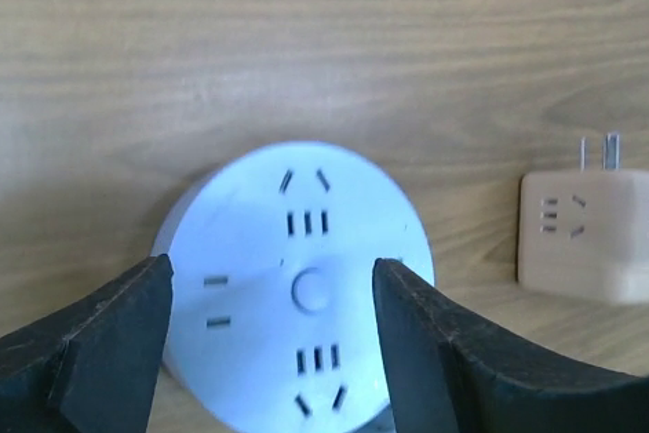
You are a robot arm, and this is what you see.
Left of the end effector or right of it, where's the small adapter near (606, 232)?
right
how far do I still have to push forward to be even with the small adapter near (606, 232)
approximately 53 millimetres
